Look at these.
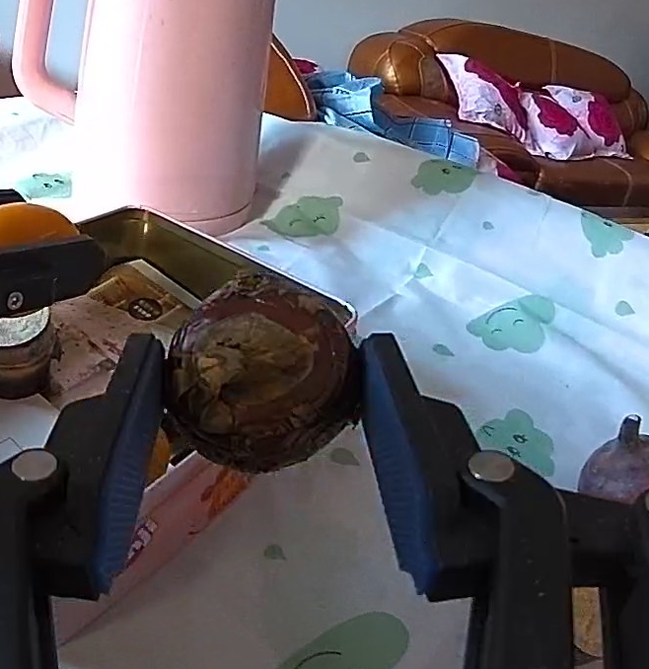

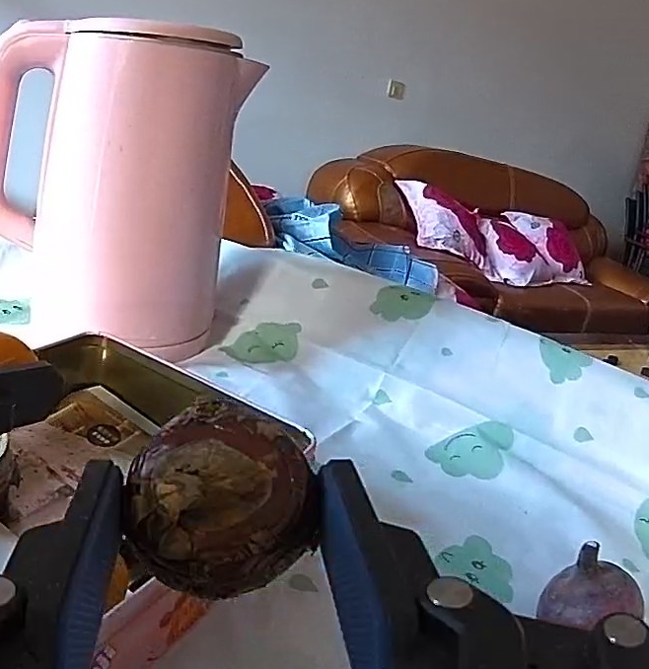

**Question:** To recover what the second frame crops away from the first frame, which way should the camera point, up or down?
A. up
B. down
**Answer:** B

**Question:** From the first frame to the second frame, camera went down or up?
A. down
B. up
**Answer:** B

